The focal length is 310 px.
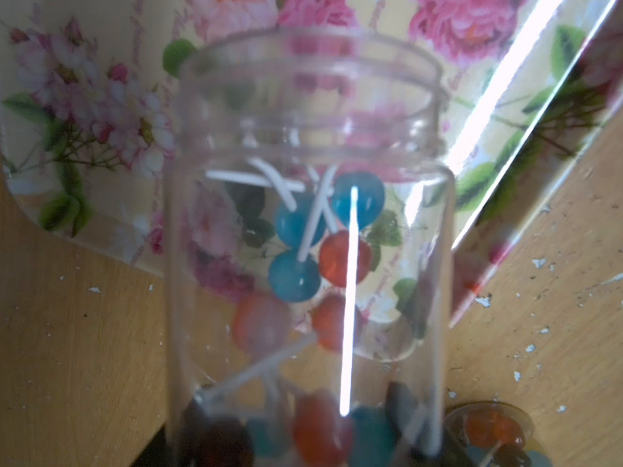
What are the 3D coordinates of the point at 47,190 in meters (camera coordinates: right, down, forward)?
(-0.124, -0.019, 0.141)

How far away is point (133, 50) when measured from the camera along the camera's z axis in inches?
4.46

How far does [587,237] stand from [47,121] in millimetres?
234

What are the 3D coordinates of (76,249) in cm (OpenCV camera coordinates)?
(-13.0, 0.8, 16.7)

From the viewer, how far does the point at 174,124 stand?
0.13 meters

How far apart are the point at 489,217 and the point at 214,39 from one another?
0.409 feet

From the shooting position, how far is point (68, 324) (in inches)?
7.60

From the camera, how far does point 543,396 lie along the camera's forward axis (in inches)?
7.22

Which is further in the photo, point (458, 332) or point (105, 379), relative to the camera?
point (105, 379)

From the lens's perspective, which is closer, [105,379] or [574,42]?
[574,42]

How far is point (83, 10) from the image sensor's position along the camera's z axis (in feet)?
0.35

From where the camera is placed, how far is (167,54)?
4.45 inches

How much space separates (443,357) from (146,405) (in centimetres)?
20.3

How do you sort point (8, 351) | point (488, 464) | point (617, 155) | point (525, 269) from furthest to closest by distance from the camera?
point (8, 351) → point (488, 464) → point (525, 269) → point (617, 155)

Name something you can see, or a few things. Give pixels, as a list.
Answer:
- jar (306, 229)

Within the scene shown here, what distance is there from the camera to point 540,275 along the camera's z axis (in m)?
0.15

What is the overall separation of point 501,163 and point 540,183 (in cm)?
1.5

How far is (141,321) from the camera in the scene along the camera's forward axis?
0.609 ft
